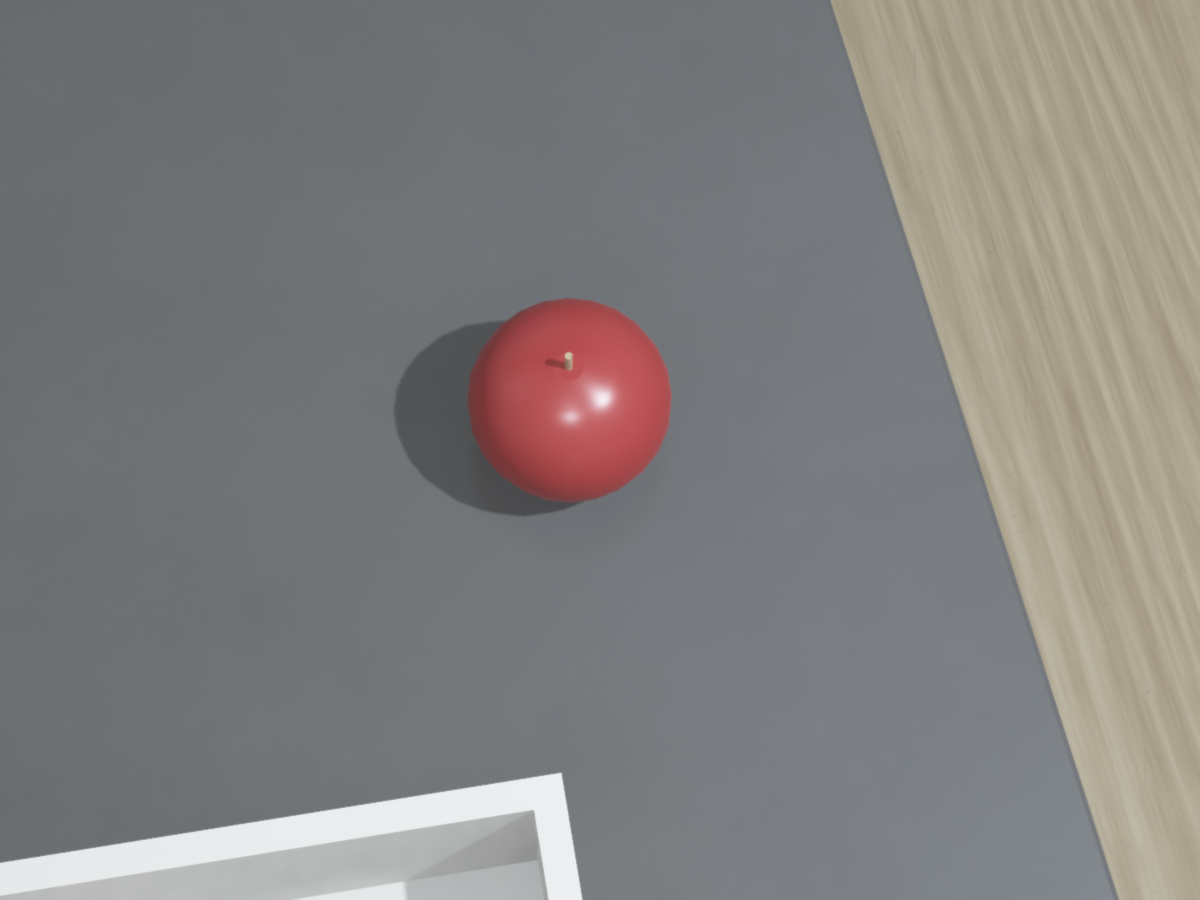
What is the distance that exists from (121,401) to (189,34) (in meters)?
0.143

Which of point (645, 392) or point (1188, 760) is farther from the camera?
point (1188, 760)

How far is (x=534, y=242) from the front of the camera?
3.952ft

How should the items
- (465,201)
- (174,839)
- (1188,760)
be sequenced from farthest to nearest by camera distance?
1. (1188,760)
2. (465,201)
3. (174,839)

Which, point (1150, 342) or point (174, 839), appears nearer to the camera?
point (174, 839)

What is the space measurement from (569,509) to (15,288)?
8.38 inches

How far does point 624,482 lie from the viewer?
114.2 cm

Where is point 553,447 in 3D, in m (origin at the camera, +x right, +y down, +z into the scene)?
(-0.015, -0.001, 1.121)

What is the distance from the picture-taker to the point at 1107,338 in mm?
1946

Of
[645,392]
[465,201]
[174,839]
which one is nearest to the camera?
[174,839]

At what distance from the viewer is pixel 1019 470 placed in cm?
191.9

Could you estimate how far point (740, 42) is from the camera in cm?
123.1

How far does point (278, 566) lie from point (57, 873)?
0.511 feet

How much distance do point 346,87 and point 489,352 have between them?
143 mm

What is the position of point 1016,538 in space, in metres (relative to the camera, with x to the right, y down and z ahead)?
(0.234, 0.050, 1.906)

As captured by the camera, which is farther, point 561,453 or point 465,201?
point 465,201

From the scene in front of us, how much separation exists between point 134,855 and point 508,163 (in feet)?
0.988

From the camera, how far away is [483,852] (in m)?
1.103

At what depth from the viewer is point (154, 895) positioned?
108.4 cm

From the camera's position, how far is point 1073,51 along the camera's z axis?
2.007m

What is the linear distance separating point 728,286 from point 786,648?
0.134 metres

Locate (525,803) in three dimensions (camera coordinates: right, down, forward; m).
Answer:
(-0.023, 0.111, 1.060)

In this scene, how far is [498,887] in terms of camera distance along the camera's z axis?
1.124 meters
